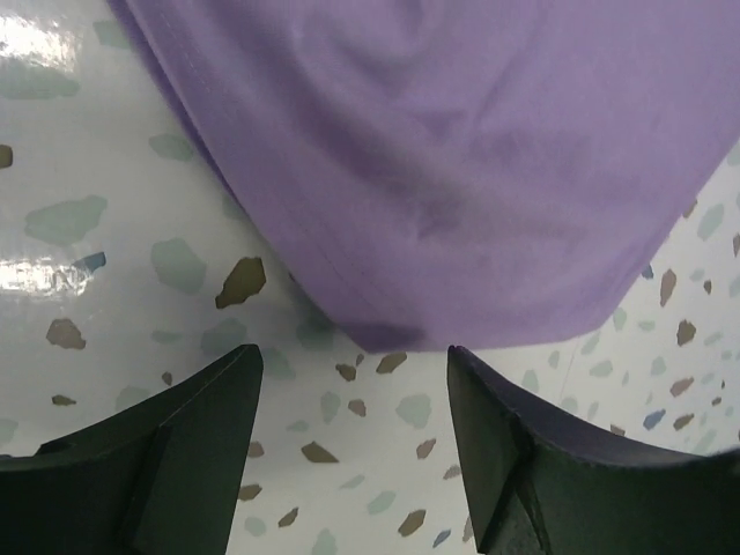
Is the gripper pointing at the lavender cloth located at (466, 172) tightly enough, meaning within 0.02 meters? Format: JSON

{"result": false}

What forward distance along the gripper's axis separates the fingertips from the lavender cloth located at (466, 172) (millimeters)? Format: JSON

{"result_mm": 61}

